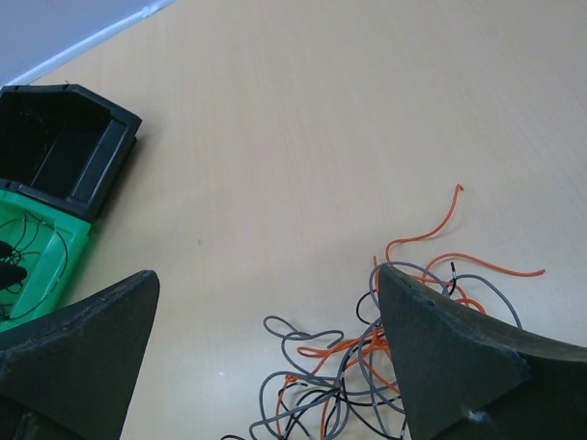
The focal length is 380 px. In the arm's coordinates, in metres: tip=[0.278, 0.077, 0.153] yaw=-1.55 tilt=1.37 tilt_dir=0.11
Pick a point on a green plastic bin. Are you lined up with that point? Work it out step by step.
Green plastic bin: pixel (62, 244)
Going straight down, the gripper lands at: (352, 338)
Offset right in the picture ~ -0.261 m
Offset up in the picture ~ 0.102 m
Picture right, in the arm's axes = (cos(yaw), sin(yaw)) = (cos(-1.55), sin(-1.55)) = (0.021, -1.000)
Picture up, in the arm's axes = (-sin(yaw), cos(yaw)) = (1.000, 0.021)
Move = offset right * picture right + offset up * picture up = -0.261 * (0.021, -1.000) + 0.102 * (1.000, 0.021) = (0.097, 0.263) m
New position = tip + move = (0.278, 0.077) + (0.097, 0.263) = (0.375, 0.340) m
Length of the move = sqrt(0.097**2 + 0.263**2) = 0.280 m
Lined up (within 0.02 m)? 0.280 >= 0.02, so no
